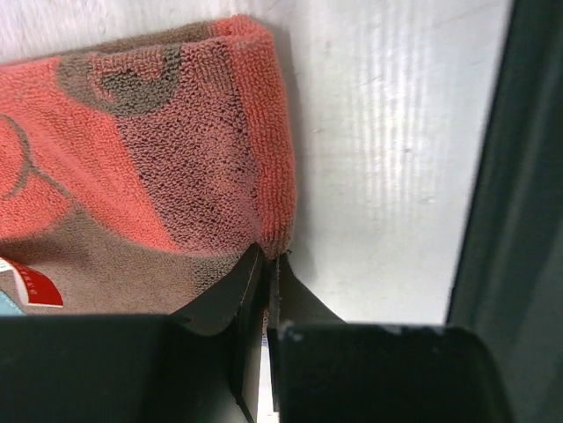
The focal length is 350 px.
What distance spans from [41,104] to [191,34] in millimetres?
66

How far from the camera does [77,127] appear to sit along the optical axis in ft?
0.445

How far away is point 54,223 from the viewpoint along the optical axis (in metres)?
0.162

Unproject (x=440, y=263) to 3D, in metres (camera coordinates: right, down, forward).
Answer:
(0.077, 0.023, 0.166)

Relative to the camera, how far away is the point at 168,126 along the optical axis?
0.131m

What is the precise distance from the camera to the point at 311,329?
0.032 meters

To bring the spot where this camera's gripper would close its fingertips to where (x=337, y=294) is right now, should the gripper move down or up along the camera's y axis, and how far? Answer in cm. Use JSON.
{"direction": "down", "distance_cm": 2.4}

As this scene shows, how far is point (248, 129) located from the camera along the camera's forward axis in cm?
12.7

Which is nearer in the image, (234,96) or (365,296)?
(234,96)

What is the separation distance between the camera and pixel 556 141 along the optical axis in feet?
0.444

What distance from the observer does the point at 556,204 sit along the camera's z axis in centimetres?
14.7

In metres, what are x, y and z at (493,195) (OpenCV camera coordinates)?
(0.092, -0.009, 0.148)

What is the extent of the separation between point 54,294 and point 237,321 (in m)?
0.158

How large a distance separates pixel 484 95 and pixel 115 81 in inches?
5.41

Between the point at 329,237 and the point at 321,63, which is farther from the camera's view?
the point at 329,237

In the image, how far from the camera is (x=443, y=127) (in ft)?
0.447

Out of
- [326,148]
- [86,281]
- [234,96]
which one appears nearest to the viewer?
[234,96]

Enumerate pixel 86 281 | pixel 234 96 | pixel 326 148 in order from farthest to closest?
pixel 86 281, pixel 326 148, pixel 234 96

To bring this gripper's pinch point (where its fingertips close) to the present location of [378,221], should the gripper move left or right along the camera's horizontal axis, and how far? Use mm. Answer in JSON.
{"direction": "right", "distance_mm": 50}

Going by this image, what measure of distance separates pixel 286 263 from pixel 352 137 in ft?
0.195

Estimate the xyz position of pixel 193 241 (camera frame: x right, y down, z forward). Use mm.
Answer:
(-39, 12, 158)

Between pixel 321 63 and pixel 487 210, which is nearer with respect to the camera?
pixel 321 63

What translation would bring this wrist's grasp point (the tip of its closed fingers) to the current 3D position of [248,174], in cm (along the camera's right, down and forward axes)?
(-0.7, -3.3, -1.4)

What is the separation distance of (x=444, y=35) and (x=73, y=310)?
222 mm

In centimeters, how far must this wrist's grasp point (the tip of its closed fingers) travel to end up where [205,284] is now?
4.2

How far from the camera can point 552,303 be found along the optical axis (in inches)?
6.73

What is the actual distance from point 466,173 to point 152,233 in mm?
139
